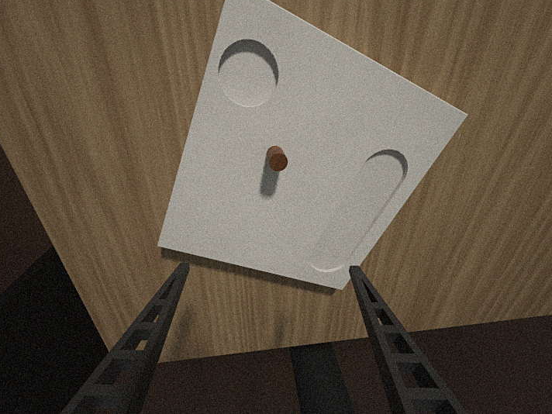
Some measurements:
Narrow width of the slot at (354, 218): 36mm
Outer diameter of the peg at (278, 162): 11mm
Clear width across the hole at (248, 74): 33mm
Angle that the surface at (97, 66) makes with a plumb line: 90 degrees
